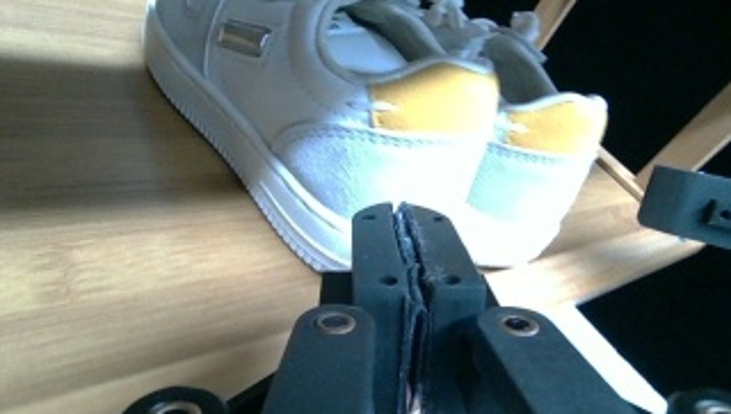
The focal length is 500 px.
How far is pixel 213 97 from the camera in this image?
15.9 centimetres

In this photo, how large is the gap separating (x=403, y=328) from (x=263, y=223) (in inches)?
3.52

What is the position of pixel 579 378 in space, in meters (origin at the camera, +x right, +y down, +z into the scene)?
(0.026, 0.021, 0.060)

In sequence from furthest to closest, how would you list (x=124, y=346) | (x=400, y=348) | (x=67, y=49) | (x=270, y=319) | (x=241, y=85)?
(x=67, y=49) > (x=241, y=85) > (x=270, y=319) > (x=124, y=346) > (x=400, y=348)

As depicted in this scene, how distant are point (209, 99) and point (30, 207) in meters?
0.06

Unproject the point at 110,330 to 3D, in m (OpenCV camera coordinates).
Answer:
(-0.058, 0.028, 0.111)

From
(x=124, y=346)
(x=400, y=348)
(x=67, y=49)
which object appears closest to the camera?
(x=400, y=348)

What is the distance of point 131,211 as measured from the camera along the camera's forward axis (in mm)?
139

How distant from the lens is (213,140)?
168 millimetres

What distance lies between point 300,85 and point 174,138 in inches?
2.26

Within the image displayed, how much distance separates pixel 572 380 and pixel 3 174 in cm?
14.3

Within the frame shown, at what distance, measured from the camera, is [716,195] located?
0.17 m

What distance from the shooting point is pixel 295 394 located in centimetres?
5.8

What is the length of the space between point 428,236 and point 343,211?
0.05 meters

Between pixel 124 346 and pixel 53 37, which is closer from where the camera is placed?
pixel 124 346

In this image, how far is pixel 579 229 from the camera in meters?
0.25

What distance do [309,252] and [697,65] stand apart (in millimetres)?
897

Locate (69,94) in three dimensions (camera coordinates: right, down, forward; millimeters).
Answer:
(-98, -37, 162)

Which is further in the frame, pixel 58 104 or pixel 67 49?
pixel 67 49

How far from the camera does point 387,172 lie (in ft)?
0.46

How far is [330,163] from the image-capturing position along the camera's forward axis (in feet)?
0.46

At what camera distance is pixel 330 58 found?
13.6 cm
